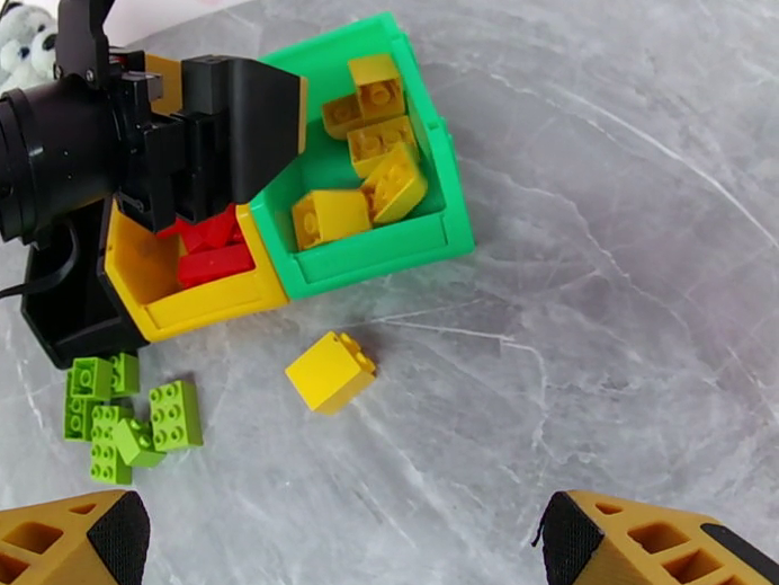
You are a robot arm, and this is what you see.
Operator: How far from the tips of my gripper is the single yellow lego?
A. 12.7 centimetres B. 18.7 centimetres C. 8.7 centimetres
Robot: B.
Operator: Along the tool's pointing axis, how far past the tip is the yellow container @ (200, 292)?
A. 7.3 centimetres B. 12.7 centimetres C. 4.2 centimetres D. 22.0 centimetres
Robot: D.
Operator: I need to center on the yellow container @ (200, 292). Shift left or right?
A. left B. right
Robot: A.
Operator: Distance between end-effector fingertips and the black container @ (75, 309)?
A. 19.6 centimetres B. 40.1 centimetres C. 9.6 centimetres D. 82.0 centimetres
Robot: B.
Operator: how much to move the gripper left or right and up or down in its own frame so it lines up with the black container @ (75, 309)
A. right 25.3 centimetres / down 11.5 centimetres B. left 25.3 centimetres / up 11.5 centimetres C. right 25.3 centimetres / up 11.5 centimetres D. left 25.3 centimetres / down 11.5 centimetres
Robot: D.
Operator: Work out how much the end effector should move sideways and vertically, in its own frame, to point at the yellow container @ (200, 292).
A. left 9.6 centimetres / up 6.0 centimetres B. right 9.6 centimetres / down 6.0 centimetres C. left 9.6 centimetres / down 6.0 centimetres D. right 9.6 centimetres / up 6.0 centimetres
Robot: C.
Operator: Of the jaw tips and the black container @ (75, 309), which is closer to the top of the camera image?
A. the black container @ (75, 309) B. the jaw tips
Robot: A.
